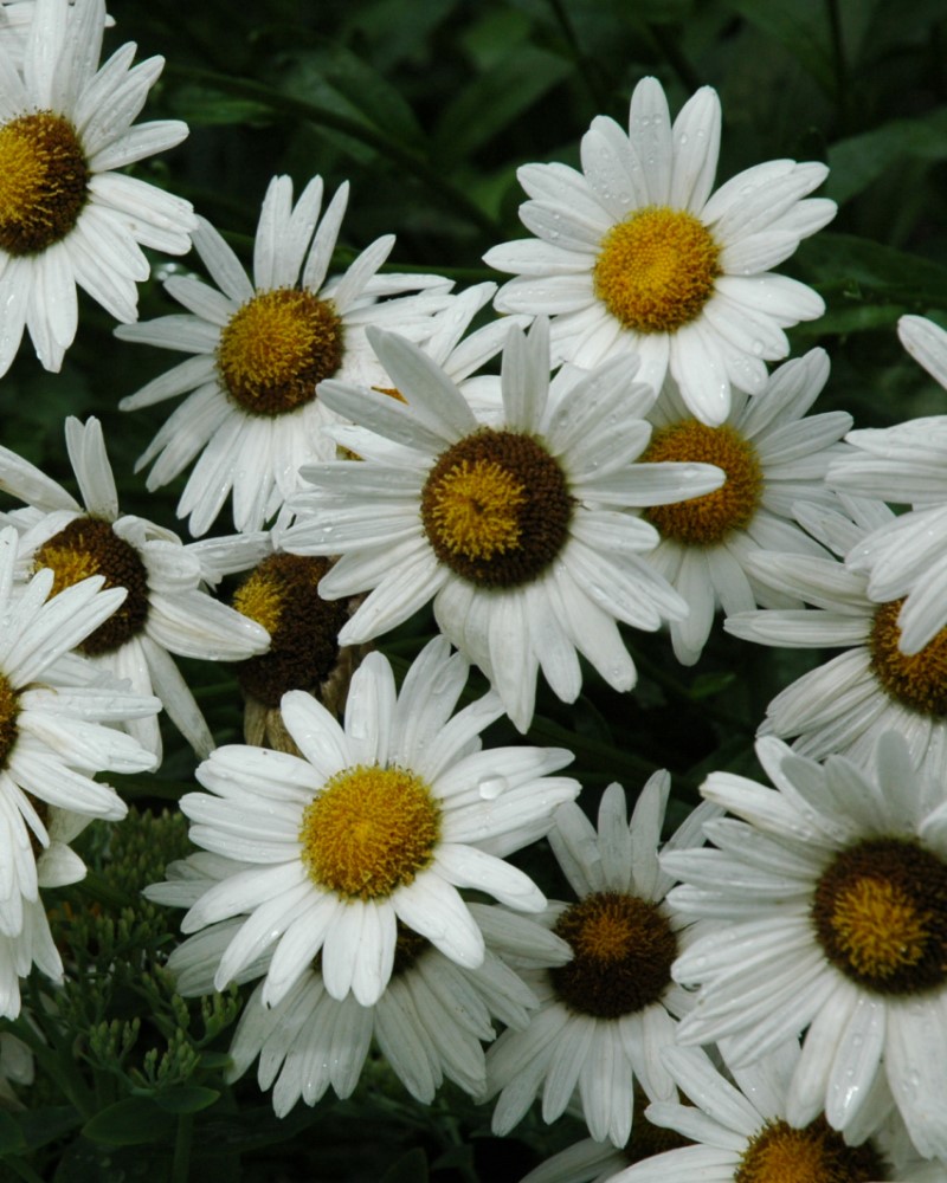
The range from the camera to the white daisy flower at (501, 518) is 41 centimetres.
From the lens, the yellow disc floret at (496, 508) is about 40 centimetres away.
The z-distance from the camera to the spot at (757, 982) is 39 centimetres.
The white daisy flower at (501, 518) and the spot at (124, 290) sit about 9 centimetres from each other.
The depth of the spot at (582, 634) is 41 centimetres.
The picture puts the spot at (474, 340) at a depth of 44 centimetres.
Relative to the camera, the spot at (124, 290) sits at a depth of 44 centimetres.
